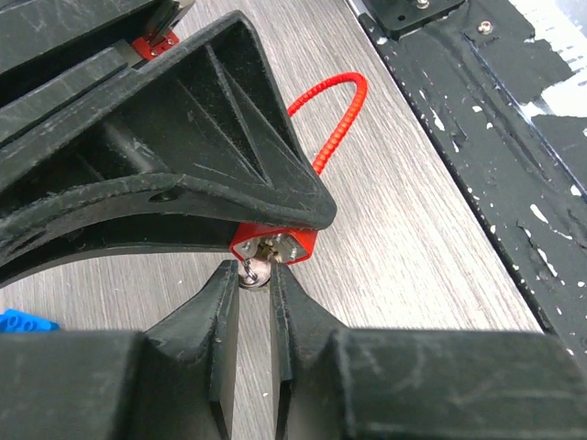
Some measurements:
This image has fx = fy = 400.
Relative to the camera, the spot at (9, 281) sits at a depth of 4.3 inches.
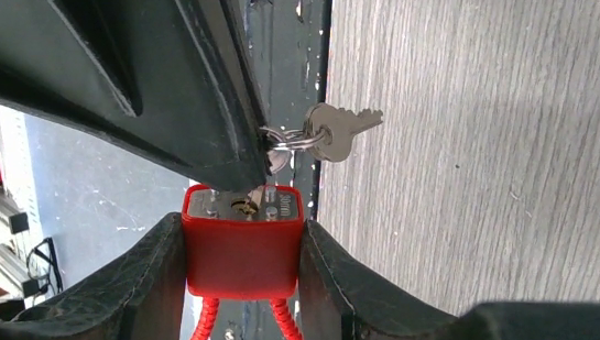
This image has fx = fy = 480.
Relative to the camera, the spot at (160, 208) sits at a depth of 17.5 inches.
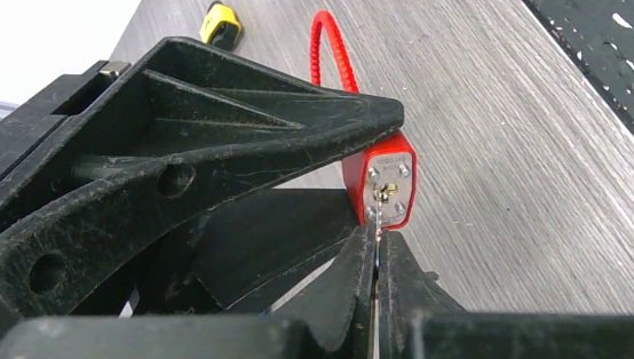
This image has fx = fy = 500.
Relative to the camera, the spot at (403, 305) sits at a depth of 3.4 inches.
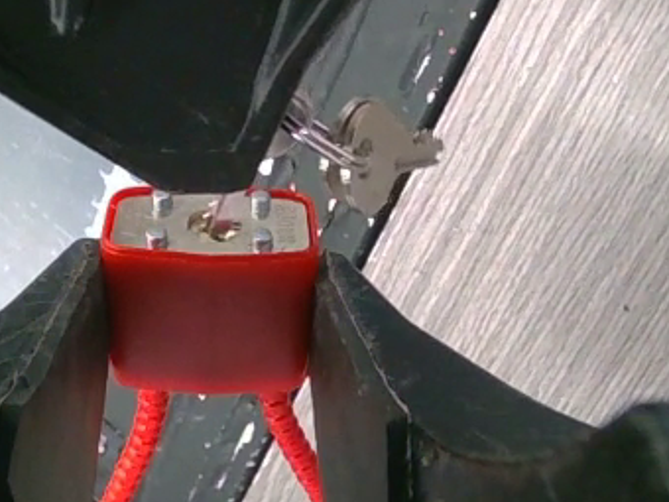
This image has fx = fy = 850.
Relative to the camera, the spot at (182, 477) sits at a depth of 16.1 inches.
